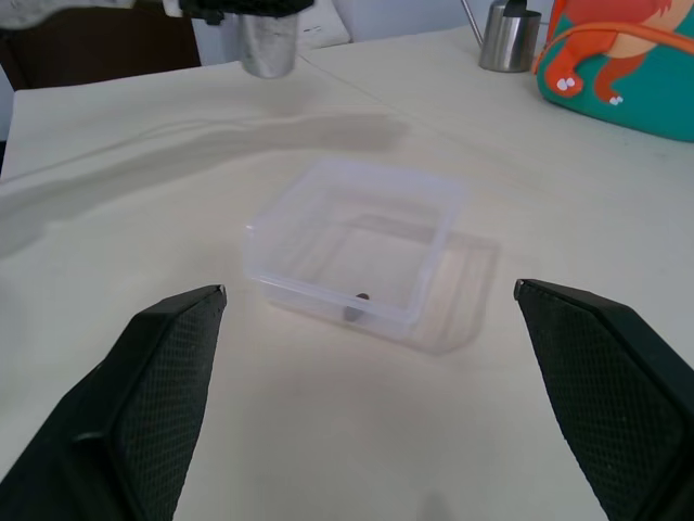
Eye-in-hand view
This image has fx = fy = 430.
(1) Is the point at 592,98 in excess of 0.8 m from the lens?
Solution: nope
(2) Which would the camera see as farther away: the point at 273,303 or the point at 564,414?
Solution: the point at 273,303
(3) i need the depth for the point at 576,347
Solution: ~0.079 m
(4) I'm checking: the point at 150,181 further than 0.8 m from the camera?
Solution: nope
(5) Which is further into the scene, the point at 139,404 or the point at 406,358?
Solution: the point at 406,358
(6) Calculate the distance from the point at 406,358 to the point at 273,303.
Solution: ~0.089 m
